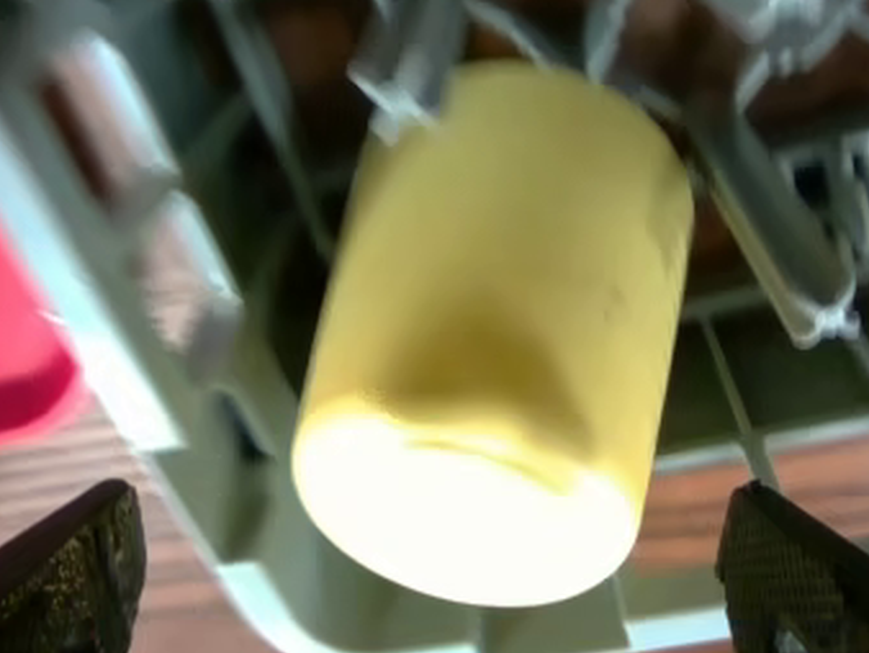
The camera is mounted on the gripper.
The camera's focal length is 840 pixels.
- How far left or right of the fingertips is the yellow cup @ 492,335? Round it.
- 0.01 m to the right
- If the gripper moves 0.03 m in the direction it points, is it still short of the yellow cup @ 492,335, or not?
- Yes
